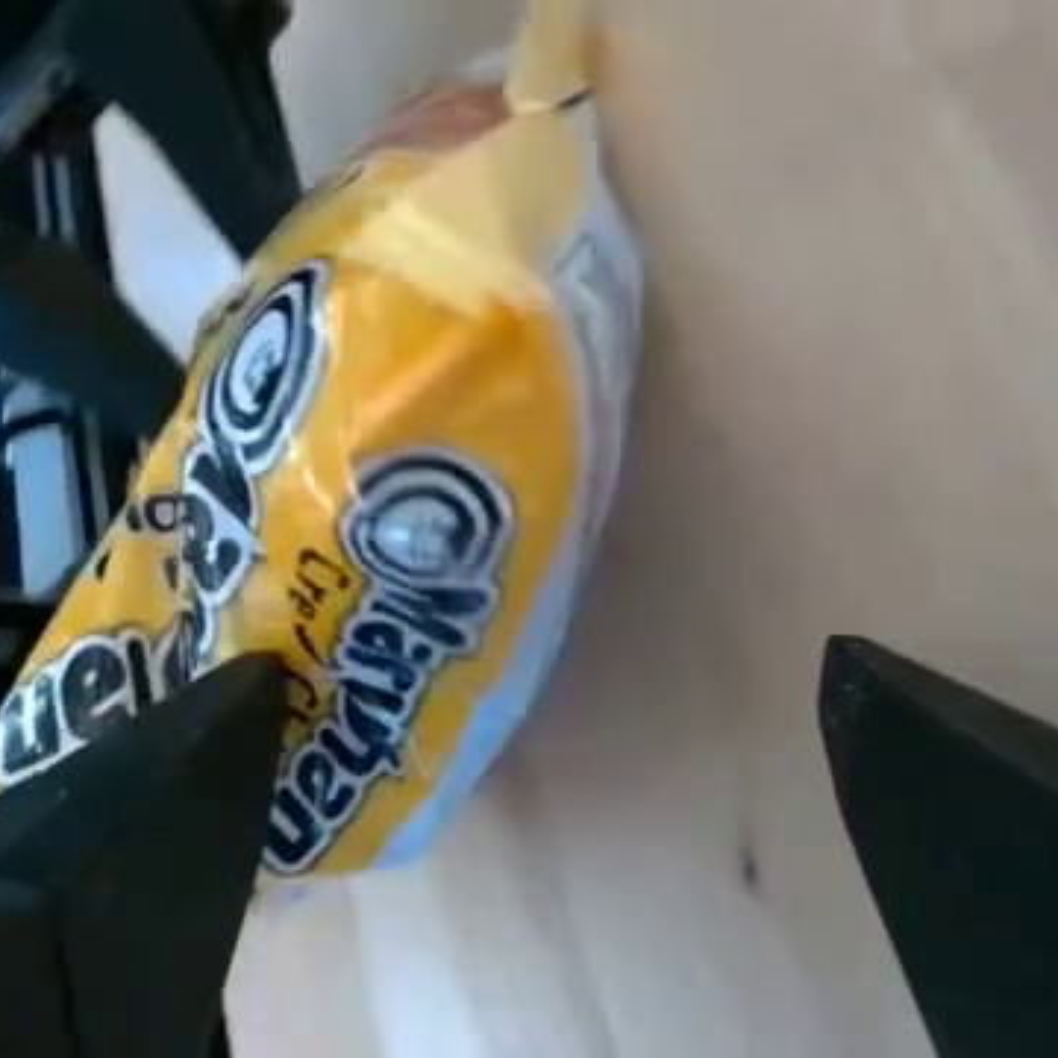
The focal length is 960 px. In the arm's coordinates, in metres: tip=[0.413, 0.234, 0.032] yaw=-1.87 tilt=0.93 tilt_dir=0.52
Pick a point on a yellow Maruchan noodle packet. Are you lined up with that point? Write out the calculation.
Yellow Maruchan noodle packet: at (354, 533)
Going straight down, the gripper lands at: (549, 687)
Gap right in the image: about -0.007 m
Gap up in the image: about 0.016 m
Image right, in the arm's axes = (cos(yaw), sin(yaw)) = (cos(-1.87), sin(-1.87)) = (-0.295, -0.956)
Image up, in the arm's axes = (-sin(yaw), cos(yaw)) = (0.956, -0.295)
Move = gap right * image right + gap up * image up = -0.007 * (-0.295, -0.956) + 0.016 * (0.956, -0.295) = (0.017, 0.002) m
New position = tip + move = (0.413, 0.234) + (0.017, 0.002) = (0.430, 0.236) m
Distance to move = sqrt(0.017^2 + 0.002^2) = 0.017 m
Lined up (within 0.02 m)? 0.017 < 0.02, so yes
